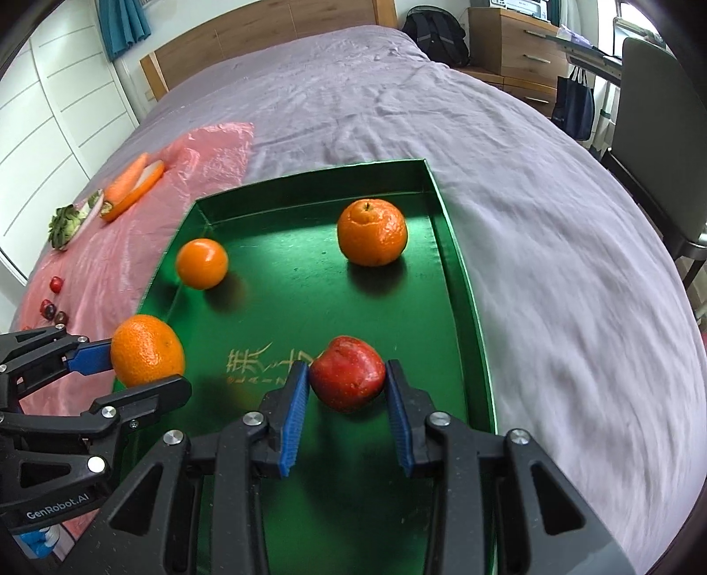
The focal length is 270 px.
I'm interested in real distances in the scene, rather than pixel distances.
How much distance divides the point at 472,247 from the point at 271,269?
0.142m

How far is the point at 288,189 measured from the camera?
0.220m

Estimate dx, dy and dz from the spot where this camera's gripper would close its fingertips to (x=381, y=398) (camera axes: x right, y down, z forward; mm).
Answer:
(17, 15, 0)

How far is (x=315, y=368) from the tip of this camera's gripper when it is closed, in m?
0.022

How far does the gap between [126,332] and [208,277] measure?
83 millimetres

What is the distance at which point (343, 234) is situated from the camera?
0.164 meters

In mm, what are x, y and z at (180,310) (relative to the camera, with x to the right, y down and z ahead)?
(-133, 11, 189)

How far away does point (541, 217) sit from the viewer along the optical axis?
0.545 ft

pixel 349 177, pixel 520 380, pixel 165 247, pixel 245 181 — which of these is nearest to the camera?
pixel 520 380

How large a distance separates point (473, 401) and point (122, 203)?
54.5cm

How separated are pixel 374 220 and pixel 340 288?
0.157 ft

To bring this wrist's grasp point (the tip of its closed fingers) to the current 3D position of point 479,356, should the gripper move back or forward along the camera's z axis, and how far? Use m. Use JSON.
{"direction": "back", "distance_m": 0.024}

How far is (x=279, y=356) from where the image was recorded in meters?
0.154

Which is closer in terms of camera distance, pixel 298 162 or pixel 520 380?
pixel 520 380

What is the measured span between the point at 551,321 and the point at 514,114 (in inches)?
14.14

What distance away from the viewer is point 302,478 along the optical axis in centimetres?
11.2

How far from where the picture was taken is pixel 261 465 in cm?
6.5

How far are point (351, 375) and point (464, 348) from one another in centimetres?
6.3

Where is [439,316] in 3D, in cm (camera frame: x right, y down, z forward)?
(5.4, 1.1, 14.9)

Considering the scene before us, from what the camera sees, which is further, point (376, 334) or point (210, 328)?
point (210, 328)

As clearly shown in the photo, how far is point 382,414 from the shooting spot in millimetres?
125

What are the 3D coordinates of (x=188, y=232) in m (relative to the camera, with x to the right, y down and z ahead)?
(-0.146, -0.059, 0.217)

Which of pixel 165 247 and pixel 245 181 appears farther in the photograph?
pixel 245 181

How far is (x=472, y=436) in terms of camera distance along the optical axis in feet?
0.220

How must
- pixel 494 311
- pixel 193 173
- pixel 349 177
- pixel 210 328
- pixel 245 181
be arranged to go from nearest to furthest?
1. pixel 494 311
2. pixel 210 328
3. pixel 349 177
4. pixel 245 181
5. pixel 193 173

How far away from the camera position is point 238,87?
2.323 feet

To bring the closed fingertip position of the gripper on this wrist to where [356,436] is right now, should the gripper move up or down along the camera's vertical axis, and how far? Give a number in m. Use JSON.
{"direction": "down", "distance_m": 0.033}
